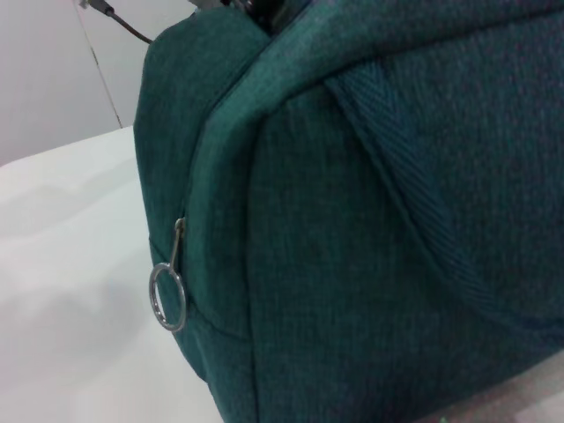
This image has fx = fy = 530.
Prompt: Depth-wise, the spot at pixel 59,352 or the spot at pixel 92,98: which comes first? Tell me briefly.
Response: Closer: the spot at pixel 59,352

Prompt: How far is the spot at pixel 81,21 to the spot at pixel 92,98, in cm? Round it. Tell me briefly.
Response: They're about 20 centimeters apart.

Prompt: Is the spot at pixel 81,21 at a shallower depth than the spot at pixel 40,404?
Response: no

